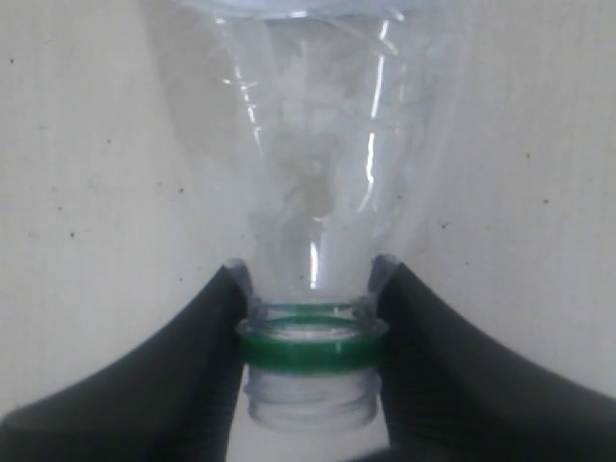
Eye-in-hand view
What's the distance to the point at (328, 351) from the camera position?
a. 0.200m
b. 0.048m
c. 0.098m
c
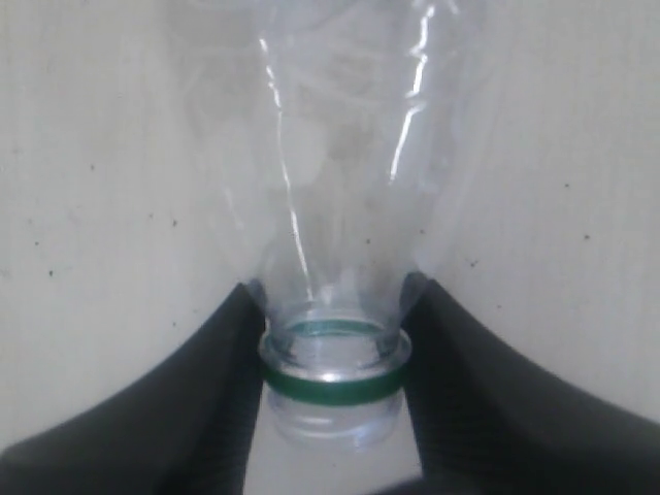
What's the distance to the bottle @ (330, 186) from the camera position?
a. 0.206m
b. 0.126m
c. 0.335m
b
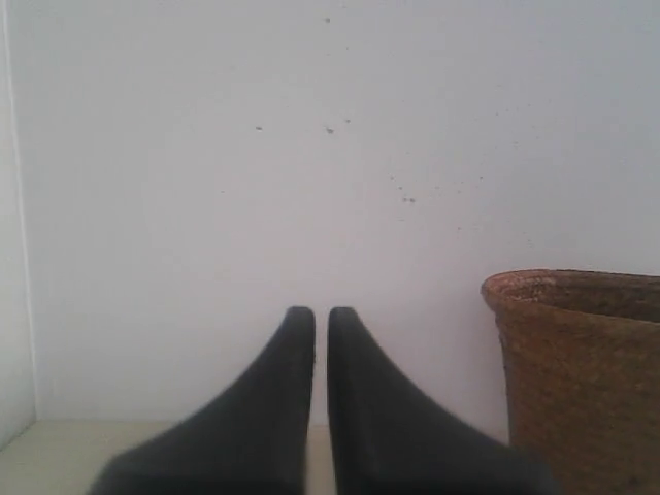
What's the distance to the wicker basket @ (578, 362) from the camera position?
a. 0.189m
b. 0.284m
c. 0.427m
c
